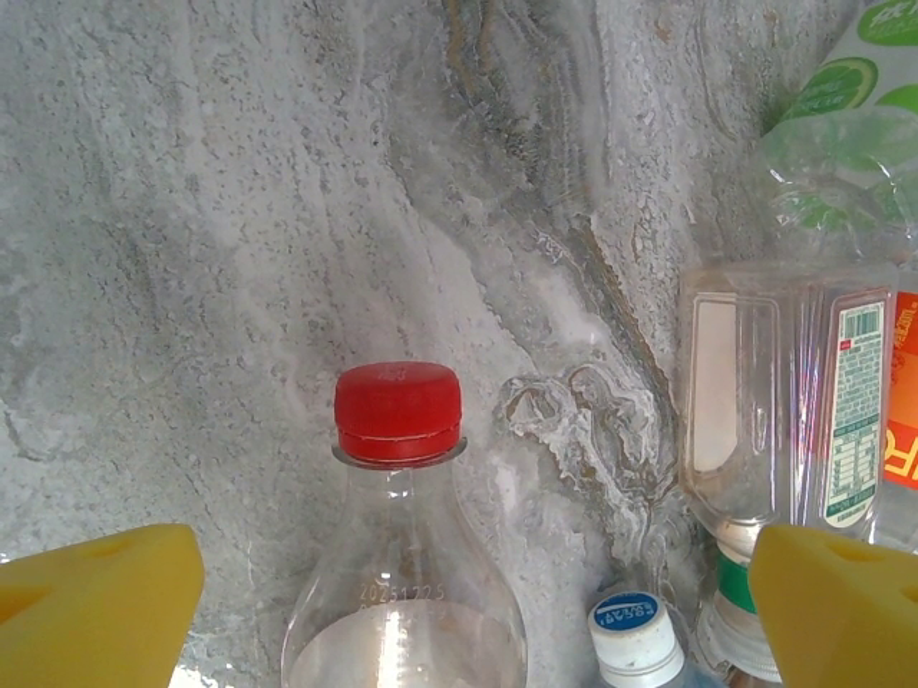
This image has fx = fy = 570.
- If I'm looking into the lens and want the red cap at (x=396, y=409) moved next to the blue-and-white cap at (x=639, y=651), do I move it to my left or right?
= left
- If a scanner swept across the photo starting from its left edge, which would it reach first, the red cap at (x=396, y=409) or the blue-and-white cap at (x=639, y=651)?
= the red cap
